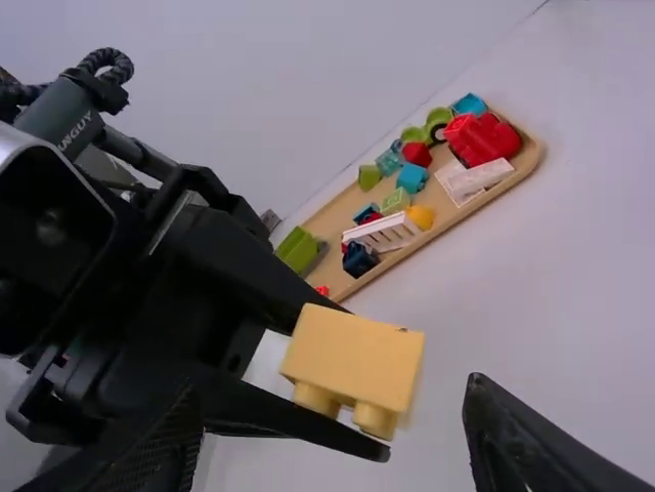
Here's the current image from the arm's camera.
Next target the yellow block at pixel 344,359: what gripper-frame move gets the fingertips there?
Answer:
Right by 0.1 inches; up by 0.3 inches; forward by 0.2 inches
